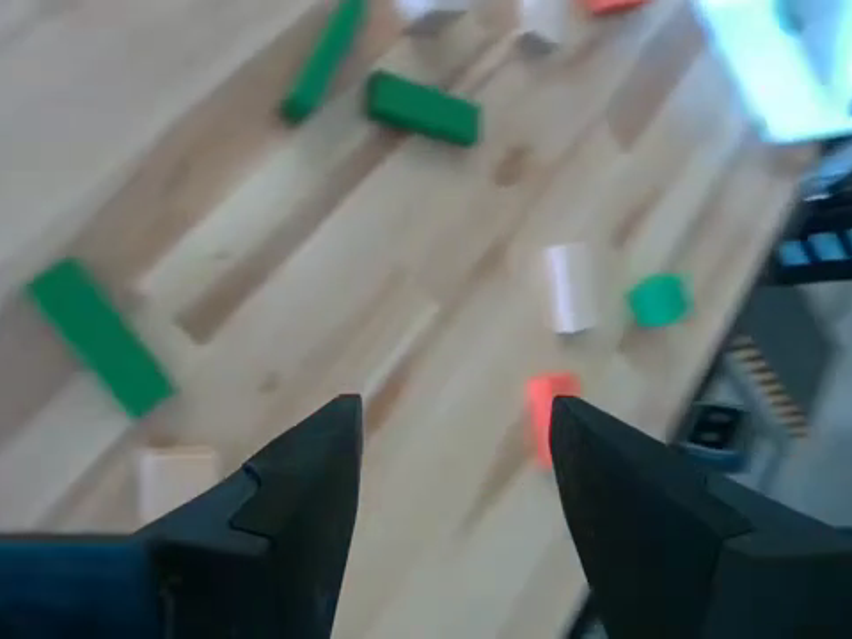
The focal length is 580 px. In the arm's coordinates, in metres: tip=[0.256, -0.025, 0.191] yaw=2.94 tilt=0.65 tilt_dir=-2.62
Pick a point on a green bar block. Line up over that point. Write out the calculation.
Green bar block: pixel (77, 307)
Going straight down, the gripper lands at: (229, 385)
Offset right in the image ≈ -0.068 m
Offset up in the image ≈ 0.035 m
Image right, in the arm's axes = (cos(yaw), sin(yaw)) = (cos(2.94), sin(2.94)) = (-0.980, 0.200)
Image up, in the arm's axes = (-sin(yaw), cos(yaw)) = (-0.200, -0.980)
Move = offset right × image right + offset up × image up = -0.068 × (-0.980, 0.200) + 0.035 × (-0.200, -0.980) = (0.060, -0.048) m
Target = tip + move = (0.256, -0.025) + (0.060, -0.048) = (0.316, -0.073) m
Length of the move = √(0.060² + (-0.048)²) = 0.077 m
Lined up before the move (within 0.02 m)? 0.077 ≥ 0.02, so no
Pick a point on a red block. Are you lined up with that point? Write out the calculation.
Red block: pixel (542, 382)
Going straight down, the gripper lands at: (229, 385)
Offset right in the image ≈ 0.213 m
Offset up in the image ≈ -0.002 m
Image right, in the arm's axes = (cos(yaw), sin(yaw)) = (cos(2.94), sin(2.94)) = (-0.980, 0.200)
Image up, in the arm's axes = (-sin(yaw), cos(yaw)) = (-0.200, -0.980)
Move = offset right × image right + offset up × image up = 0.213 × (-0.980, 0.200) + (-0.002) × (-0.200, -0.980) = (-0.208, 0.045) m
Target = tip + move = (0.256, -0.025) + (-0.208, 0.045) = (0.048, 0.020) m
Length of the move = √((-0.208)² + 0.045²) = 0.213 m
Lined up (within 0.02 m)? 0.213 ≥ 0.02, so no
